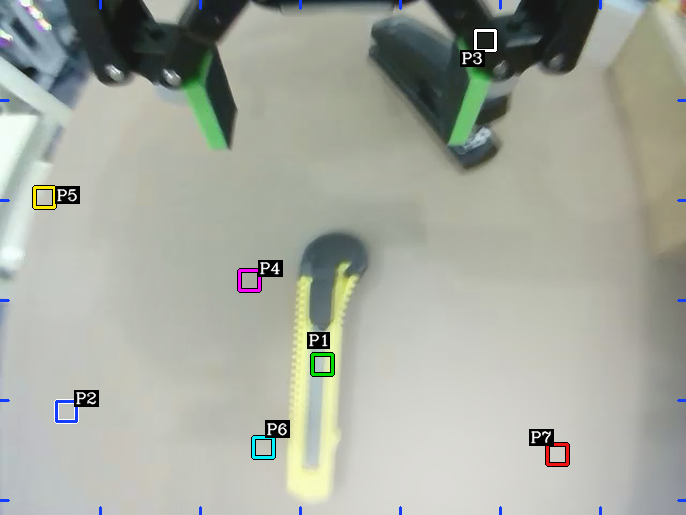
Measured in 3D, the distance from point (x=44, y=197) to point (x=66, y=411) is 0.171 m.
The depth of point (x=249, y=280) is 0.222 m.
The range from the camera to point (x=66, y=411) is 0.198 m.
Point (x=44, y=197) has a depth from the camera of 0.251 m.
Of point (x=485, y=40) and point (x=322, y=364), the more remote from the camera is point (x=322, y=364).
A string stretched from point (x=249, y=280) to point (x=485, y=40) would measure 0.179 m.
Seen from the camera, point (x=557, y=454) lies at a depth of 0.181 m.
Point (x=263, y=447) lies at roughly 0.192 m from the camera.
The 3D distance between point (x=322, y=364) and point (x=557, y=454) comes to 0.151 m.
